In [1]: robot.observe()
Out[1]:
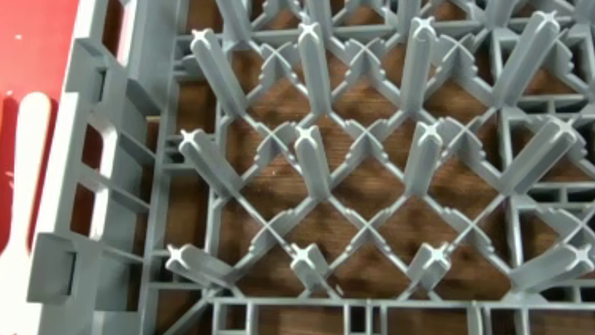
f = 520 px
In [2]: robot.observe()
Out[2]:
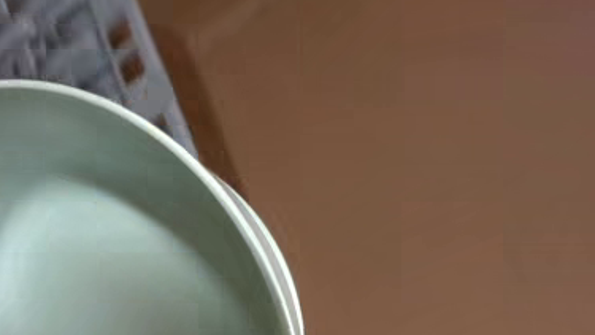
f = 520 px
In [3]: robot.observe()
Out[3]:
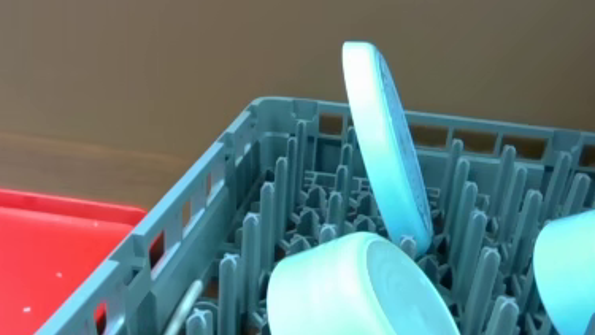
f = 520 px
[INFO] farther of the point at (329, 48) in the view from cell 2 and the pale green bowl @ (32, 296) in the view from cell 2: point at (329, 48) in the view from cell 2
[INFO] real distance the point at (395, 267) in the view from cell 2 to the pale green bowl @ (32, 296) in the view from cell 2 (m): 0.47
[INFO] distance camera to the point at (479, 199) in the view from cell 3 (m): 0.53
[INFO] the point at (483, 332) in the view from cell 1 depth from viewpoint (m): 0.26
